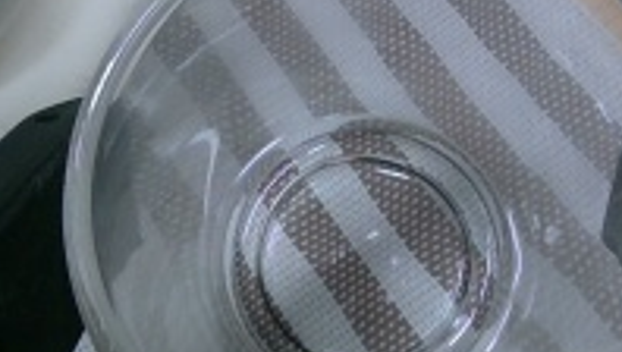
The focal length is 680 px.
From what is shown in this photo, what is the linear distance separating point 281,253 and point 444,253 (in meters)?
0.036

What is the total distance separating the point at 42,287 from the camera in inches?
3.08

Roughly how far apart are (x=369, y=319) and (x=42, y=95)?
0.093 metres

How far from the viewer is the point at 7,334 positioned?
0.071 m

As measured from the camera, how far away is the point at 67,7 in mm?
169

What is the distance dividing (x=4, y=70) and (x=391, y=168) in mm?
97

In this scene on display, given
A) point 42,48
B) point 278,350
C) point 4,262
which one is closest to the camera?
point 4,262

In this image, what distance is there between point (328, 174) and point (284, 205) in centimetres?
1.3

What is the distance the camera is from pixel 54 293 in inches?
3.19

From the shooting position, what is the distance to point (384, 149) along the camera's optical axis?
15.9cm

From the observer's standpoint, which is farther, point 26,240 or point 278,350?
point 278,350

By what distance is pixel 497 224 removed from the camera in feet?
0.472

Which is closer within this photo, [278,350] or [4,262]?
[4,262]

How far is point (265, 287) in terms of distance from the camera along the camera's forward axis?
5.98 inches

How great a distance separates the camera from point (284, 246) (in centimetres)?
15.6

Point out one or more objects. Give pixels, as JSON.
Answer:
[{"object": "glass", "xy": [400, 196]}]

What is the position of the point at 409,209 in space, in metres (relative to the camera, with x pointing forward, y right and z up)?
(0.159, 0.023, -0.007)

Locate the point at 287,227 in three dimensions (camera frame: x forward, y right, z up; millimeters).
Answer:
(158, -5, -12)
